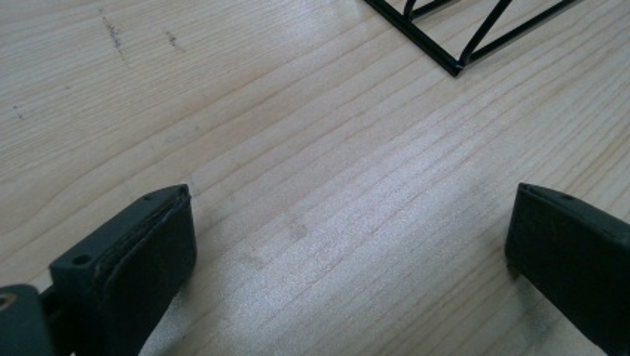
which of the spot at pixel column 85, row 55 and the spot at pixel column 446, row 333 does the camera see from farther away
a. the spot at pixel column 85, row 55 b. the spot at pixel column 446, row 333
-> a
which of the spot at pixel column 34, row 36 and the spot at pixel column 302, row 282 does the camera see from farther away
a. the spot at pixel column 34, row 36 b. the spot at pixel column 302, row 282
-> a
What's the range from the camera to the spot at pixel column 598, row 169?
a. 19.5 cm b. 11.0 cm
-> b
How far is the spot at pixel column 42, row 174 from where the picture was taken?
a. 84.0 cm b. 22.2 cm c. 43.2 cm d. 11.4 cm
-> d
The spot at pixel column 235, row 298 — depth?
a. 6.0 cm b. 9.5 cm
-> b
Using depth, how far is the spot at pixel column 34, row 36 from the spot at pixel column 446, row 333?
a. 29.6 cm b. 20.0 cm c. 43.8 cm
-> b
